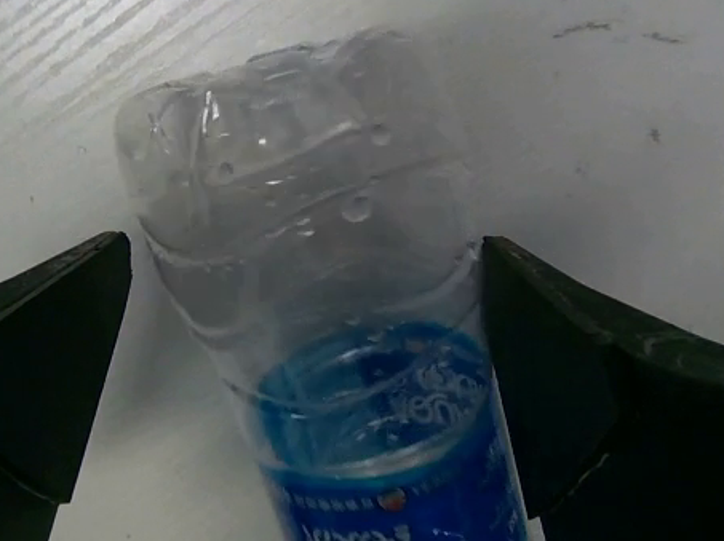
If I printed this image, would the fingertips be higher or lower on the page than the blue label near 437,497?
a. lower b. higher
b
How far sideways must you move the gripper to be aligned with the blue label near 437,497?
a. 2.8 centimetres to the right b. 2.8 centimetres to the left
a
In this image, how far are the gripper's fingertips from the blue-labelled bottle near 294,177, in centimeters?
1.7 centimetres.
